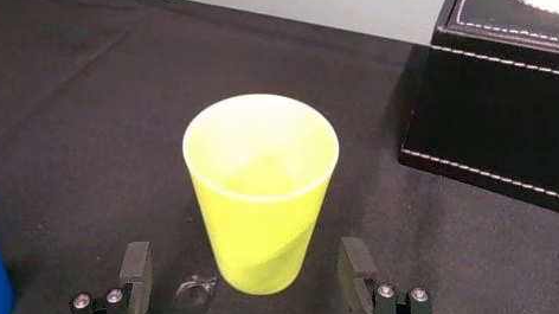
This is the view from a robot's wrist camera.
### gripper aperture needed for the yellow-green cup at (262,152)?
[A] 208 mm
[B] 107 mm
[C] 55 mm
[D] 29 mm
[C] 55 mm

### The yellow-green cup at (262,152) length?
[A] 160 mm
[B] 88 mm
[B] 88 mm

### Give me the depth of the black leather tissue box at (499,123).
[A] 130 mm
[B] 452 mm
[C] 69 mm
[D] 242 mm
[D] 242 mm

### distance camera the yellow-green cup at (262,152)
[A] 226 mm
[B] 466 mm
[A] 226 mm

